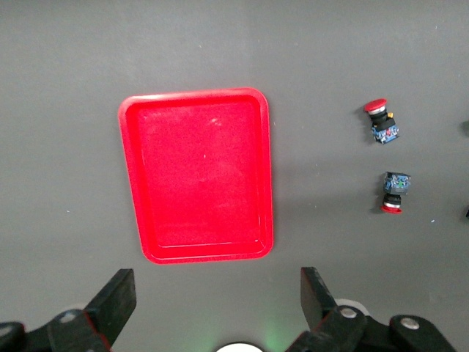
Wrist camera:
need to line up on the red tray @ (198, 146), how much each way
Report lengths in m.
left by 0.063, up by 0.091
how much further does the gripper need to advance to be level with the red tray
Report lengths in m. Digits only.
0.382
